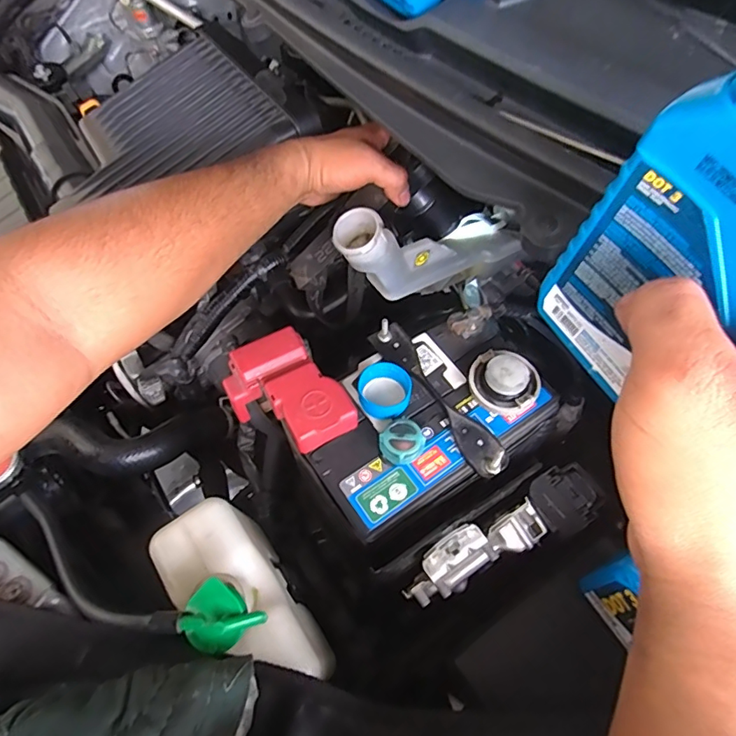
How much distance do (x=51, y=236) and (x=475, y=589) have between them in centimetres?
49.4

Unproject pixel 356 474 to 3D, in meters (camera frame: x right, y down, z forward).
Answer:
(-0.009, 0.078, 0.361)

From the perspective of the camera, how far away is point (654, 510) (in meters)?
0.142

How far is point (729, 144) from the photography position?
14.1 centimetres

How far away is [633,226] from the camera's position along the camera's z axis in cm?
17.9

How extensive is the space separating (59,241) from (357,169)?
23.7 centimetres

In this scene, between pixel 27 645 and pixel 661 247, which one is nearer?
pixel 661 247

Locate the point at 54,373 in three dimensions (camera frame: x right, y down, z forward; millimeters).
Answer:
(-165, 3, 259)

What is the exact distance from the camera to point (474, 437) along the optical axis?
373mm

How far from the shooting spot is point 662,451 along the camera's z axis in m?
0.139

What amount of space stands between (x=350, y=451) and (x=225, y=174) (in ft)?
0.730

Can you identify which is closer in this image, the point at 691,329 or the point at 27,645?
the point at 691,329

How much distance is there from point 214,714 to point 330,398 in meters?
0.197

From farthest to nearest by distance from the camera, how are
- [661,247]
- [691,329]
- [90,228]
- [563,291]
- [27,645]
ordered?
[27,645] → [90,228] → [563,291] → [661,247] → [691,329]

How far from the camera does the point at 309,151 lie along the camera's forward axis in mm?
411

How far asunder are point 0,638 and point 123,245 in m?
0.283

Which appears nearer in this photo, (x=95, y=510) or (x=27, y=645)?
(x=27, y=645)

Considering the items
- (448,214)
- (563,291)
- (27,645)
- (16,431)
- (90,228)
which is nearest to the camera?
(563,291)

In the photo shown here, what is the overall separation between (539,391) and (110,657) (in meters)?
0.358

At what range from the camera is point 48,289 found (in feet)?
0.854

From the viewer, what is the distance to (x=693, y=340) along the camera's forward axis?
0.457ft

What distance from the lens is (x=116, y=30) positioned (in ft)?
3.051

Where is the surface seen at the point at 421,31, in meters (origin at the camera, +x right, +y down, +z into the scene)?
(0.035, -0.221, 0.323)
